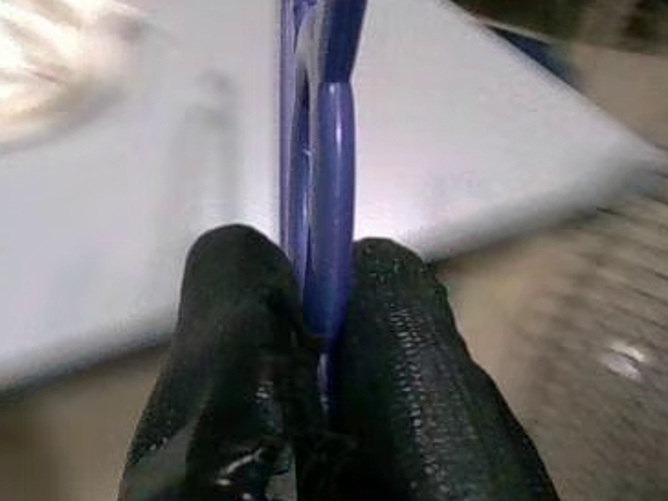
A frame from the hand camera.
Q1. Between the surface at [22, 142] and the surface at [290, 355], which is nearer the lens?
A1. The surface at [290, 355].

Q2. Give the depth of the surface at [485, 241] relative to the camera.
A2. 11.5 inches.

Q3. Please give distance of the surface at [290, 355] from the surface at [333, 144].
A3. 0.9 inches.

Q4. The surface at [22, 142] to the surface at [485, 241], how far?
A4. 7.3 inches.

Q5. What depth would a depth sensor at the camera report for the surface at [432, 389]?
A5. 2.6 inches.

